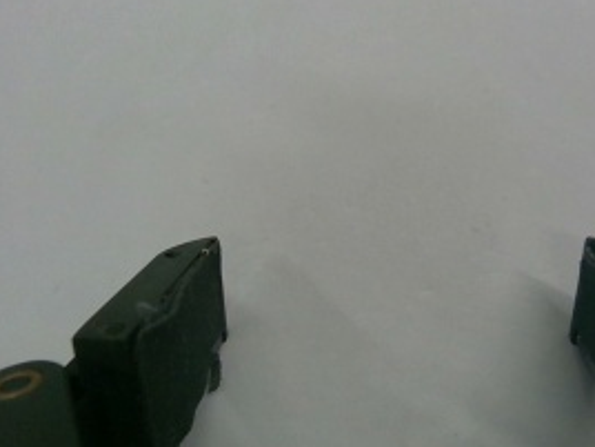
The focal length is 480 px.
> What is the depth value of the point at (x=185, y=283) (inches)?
3.1 inches
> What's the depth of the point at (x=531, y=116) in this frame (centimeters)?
13.4 centimeters
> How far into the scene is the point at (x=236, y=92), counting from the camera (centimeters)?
14.9 centimeters
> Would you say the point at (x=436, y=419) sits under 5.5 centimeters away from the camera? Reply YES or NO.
NO
